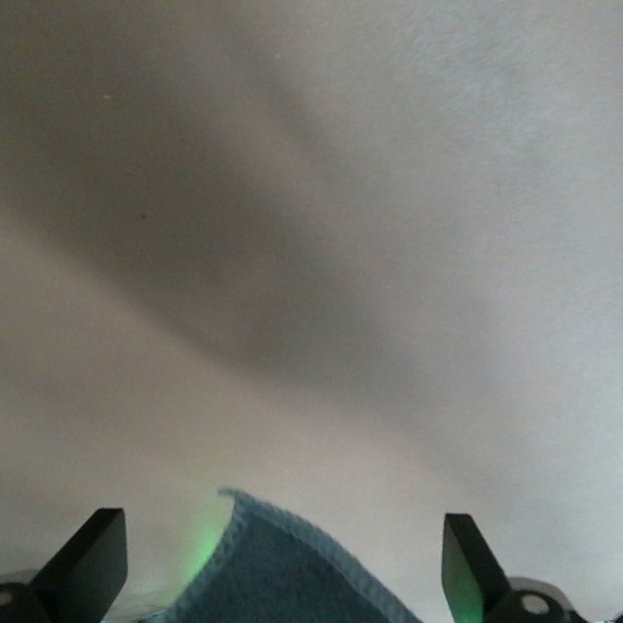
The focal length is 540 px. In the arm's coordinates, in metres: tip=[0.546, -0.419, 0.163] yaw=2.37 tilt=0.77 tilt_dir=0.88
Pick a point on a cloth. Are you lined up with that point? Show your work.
Cloth: at (279, 595)
Where the gripper would land if it went straight down: (269, 214)
Offset right in the picture ~ -0.006 m
Offset up in the picture ~ -0.052 m
Picture right, in the arm's axes = (cos(yaw), sin(yaw)) = (cos(2.37), sin(2.37)) = (-0.717, 0.697)
Picture up, in the arm's axes = (-sin(yaw), cos(yaw)) = (-0.697, -0.717)
Move = offset right * picture right + offset up * picture up = -0.006 * (-0.717, 0.697) + (-0.052) * (-0.697, -0.717) = (0.041, 0.033) m
New position = tip + move = (0.546, -0.419) + (0.041, 0.033) = (0.587, -0.386) m
Distance to move = sqrt(0.041**2 + 0.033**2) = 0.053 m
Lined up (within 0.02 m)? 0.053 >= 0.02, so no
